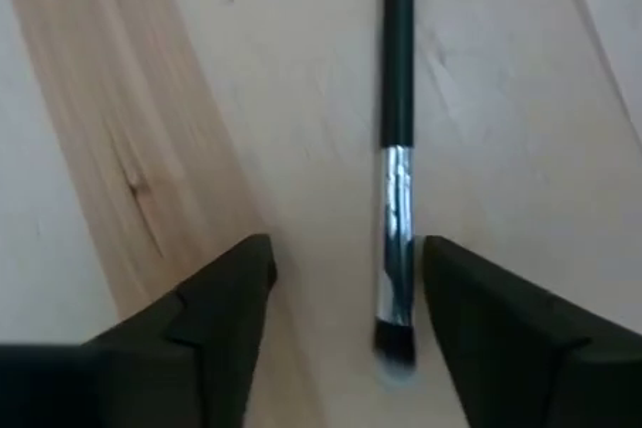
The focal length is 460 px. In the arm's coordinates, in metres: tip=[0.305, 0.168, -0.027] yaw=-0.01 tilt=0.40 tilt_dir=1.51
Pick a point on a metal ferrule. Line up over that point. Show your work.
Metal ferrule: pixel (394, 224)
Spot straight below the gripper: (346, 255)
Offset right in the picture ≈ 0.008 m
Offset up in the picture ≈ 0.008 m
Picture right, in the arm's axes = (cos(yaw), sin(yaw)) = (cos(-0.01), sin(-0.01)) = (1.000, -0.010)
Picture up, in the arm's axes = (-sin(yaw), cos(yaw)) = (0.010, 1.000)
Move = offset right × picture right + offset up × picture up = 0.008 × (1.000, -0.010) + 0.008 × (0.010, 1.000) = (0.008, 0.008) m
Target = tip + move = (0.305, 0.168) + (0.008, 0.008) = (0.313, 0.176) m
Distance to move = √(0.008² + 0.008²) = 0.011 m
Lined up before the move (within 0.02 m)? 0.011 < 0.02, so yes
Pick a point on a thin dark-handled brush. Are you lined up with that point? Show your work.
Thin dark-handled brush: pixel (396, 87)
Spot straight below the gripper: (346, 255)
Offset right in the picture ≈ 0.009 m
Offset up in the picture ≈ 0.036 m
Picture right, in the arm's axes = (cos(yaw), sin(yaw)) = (cos(-0.01), sin(-0.01)) = (1.000, -0.010)
Picture up, in the arm's axes = (-sin(yaw), cos(yaw)) = (0.010, 1.000)
Move = offset right × picture right + offset up × picture up = 0.009 × (1.000, -0.010) + 0.036 × (0.010, 1.000) = (0.009, 0.036) m
Target = tip + move = (0.305, 0.168) + (0.009, 0.036) = (0.314, 0.204) m
Distance to move = √(0.009² + 0.036²) = 0.037 m
Lined up (within 0.02 m)? 0.037 ≥ 0.02, so no
